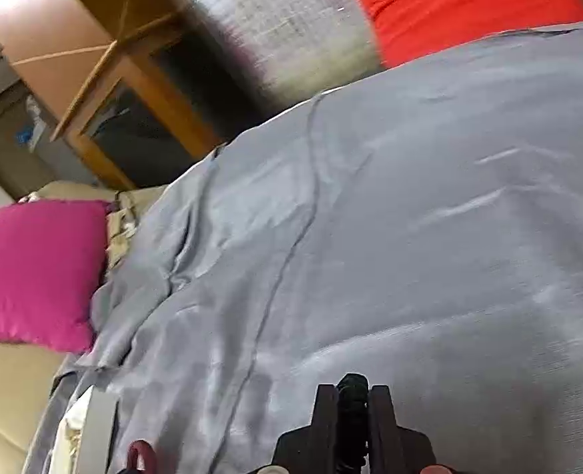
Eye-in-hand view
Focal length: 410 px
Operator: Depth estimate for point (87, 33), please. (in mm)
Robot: 848
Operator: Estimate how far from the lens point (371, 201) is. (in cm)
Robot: 44.1
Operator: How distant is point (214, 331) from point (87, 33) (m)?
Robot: 0.863
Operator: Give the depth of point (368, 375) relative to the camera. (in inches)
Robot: 10.2
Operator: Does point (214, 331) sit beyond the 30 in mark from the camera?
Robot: No
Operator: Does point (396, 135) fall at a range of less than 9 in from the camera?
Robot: No
